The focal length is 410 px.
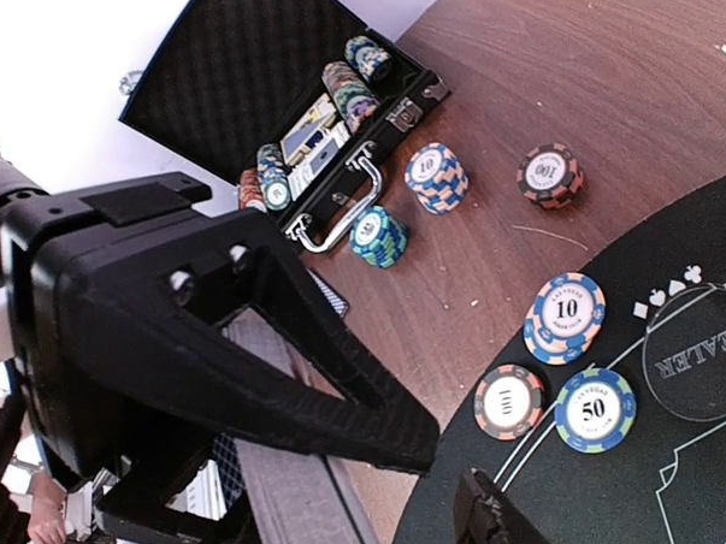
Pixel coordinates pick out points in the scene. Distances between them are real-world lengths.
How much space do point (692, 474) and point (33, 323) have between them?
23.2cm

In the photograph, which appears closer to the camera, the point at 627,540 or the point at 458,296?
the point at 627,540

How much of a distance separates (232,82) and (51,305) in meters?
0.509

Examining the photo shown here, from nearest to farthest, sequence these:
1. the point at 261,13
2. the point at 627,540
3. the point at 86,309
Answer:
the point at 86,309 → the point at 627,540 → the point at 261,13

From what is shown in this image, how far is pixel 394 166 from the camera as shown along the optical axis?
0.361 metres

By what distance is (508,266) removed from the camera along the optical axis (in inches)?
9.34

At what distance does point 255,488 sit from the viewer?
64 mm

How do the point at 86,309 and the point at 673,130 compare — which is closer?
the point at 86,309

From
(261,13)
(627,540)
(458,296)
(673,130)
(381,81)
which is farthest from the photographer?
(261,13)

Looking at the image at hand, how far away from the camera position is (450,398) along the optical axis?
0.233 m

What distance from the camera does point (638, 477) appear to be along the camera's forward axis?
0.137m

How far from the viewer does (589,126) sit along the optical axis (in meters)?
0.222

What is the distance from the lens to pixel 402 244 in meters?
0.310

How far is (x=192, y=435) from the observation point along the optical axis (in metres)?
0.124

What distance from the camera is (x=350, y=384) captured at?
91mm

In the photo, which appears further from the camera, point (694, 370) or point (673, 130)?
point (673, 130)

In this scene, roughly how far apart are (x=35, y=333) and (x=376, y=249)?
251 millimetres

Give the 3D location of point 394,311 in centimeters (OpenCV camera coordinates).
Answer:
(2.3, 2.8, 29.7)

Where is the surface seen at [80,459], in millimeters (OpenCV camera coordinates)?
(-73, 48, 81)

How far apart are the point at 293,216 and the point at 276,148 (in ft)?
0.563

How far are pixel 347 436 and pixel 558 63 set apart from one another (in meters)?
0.304

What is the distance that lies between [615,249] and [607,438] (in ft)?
0.314

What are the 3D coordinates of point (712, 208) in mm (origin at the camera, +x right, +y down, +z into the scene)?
(172, -31, 149)
